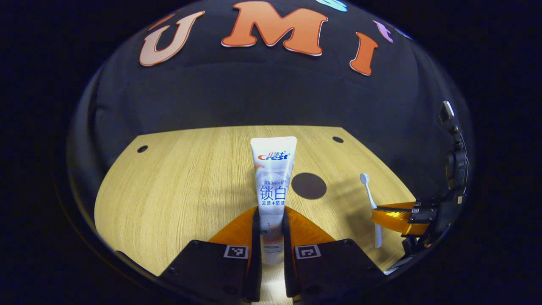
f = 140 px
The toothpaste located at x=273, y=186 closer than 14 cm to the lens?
yep
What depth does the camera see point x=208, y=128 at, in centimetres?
59.8
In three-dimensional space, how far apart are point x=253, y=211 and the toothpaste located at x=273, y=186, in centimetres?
4.5
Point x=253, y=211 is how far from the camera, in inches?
5.2
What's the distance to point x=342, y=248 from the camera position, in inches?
2.3
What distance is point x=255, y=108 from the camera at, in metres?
0.566
